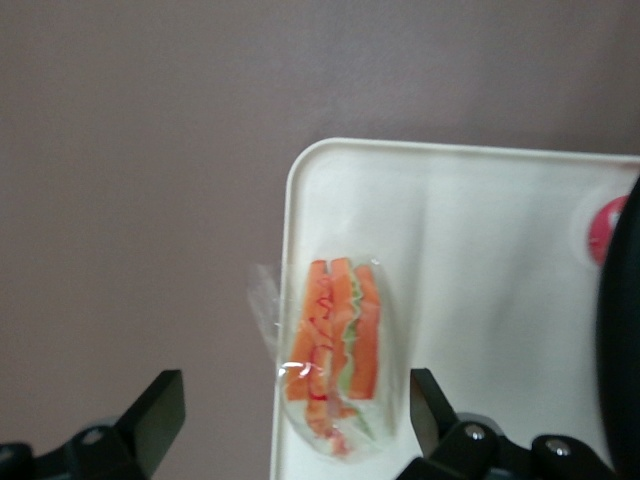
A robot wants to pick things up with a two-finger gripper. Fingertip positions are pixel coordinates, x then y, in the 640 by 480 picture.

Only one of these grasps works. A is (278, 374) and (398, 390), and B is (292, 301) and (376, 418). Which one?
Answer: A

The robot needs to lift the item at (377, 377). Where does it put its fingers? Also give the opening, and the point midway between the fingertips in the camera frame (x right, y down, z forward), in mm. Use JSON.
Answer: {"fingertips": [[280, 393], [407, 388]], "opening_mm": 71, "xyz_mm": [9, 82, 210]}

